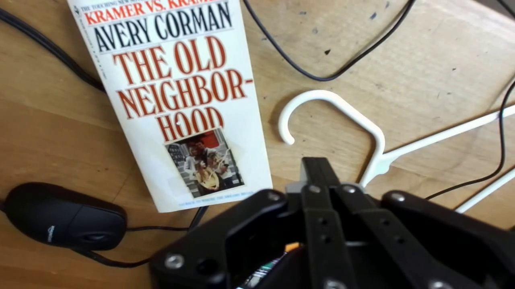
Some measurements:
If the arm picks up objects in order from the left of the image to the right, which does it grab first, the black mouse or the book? the black mouse
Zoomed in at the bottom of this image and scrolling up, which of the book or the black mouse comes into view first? the black mouse
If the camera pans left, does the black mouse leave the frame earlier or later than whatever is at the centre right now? later
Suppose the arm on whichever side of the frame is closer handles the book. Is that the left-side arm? yes
